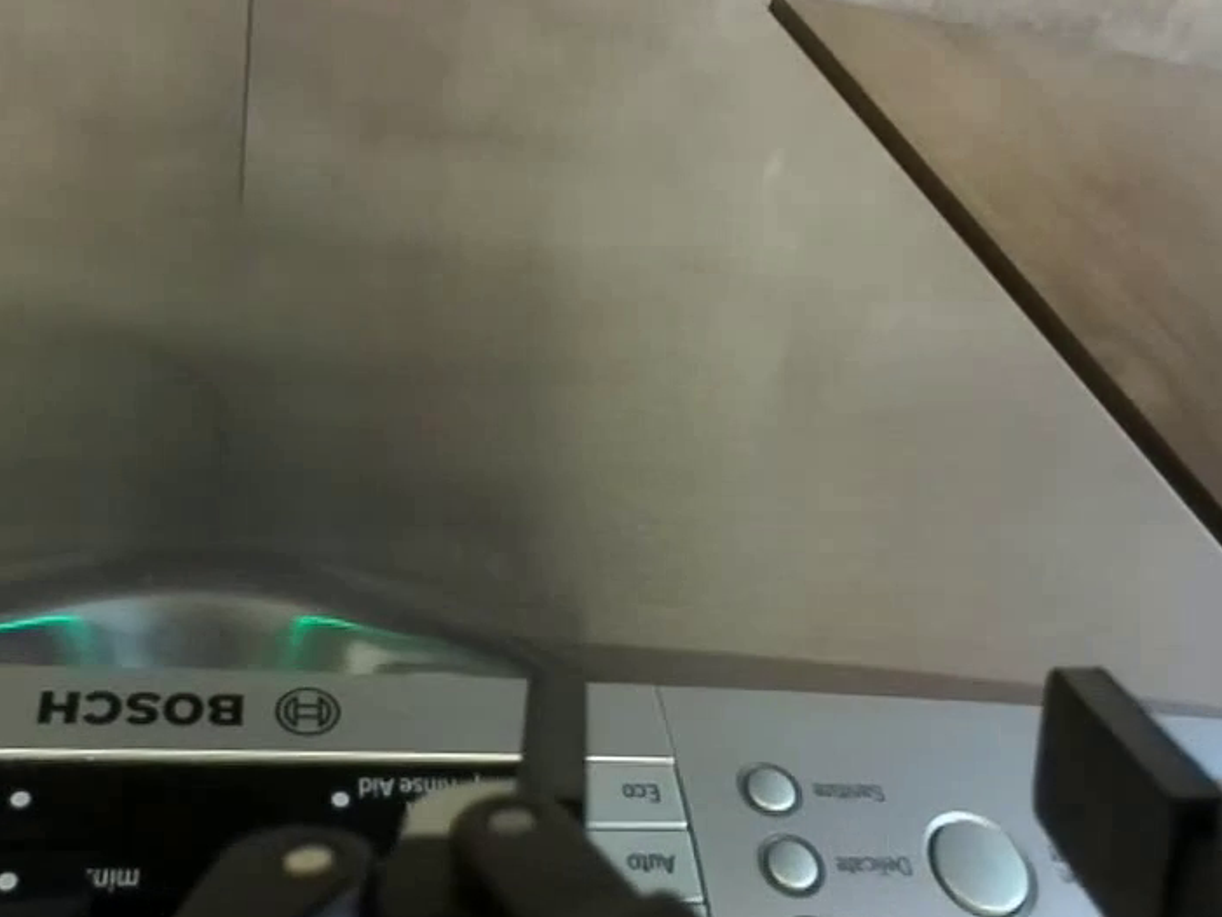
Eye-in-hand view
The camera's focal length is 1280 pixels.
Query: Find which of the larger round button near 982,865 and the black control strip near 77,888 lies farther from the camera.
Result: larger round button
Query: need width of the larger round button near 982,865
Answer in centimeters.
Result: 2.3
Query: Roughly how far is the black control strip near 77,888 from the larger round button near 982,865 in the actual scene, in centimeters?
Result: 16.5
